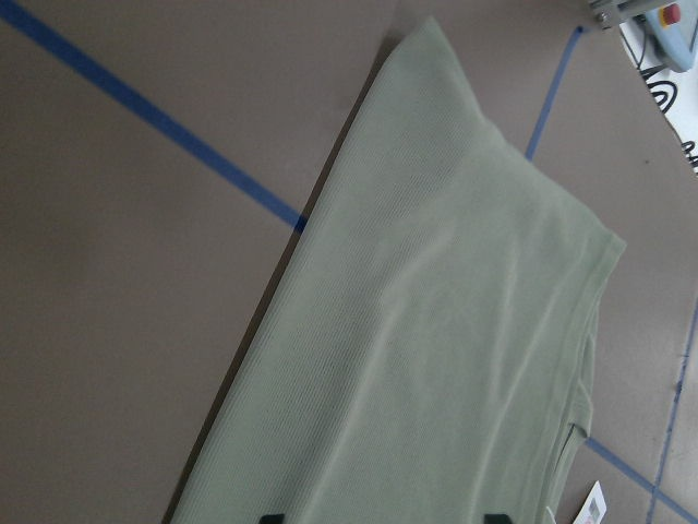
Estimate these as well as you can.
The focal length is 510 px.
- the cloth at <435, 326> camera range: 36.7 centimetres
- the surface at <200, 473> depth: 26.3 centimetres
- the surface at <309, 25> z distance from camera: 30.8 centimetres
